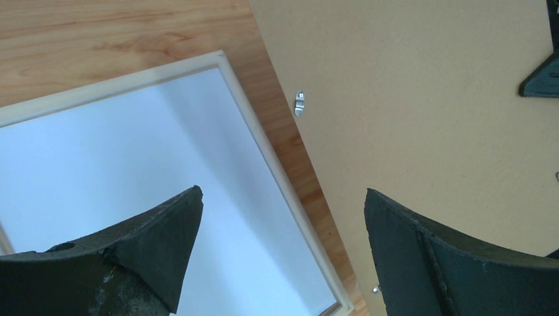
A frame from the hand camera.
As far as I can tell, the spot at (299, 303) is 41 cm from the camera.
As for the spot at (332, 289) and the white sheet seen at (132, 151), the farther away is the spot at (332, 289).
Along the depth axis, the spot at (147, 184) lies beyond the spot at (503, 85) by 5 cm.
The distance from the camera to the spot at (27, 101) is 32 cm.
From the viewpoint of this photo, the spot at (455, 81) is 30 cm away.
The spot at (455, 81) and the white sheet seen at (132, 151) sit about 39 cm from each other.
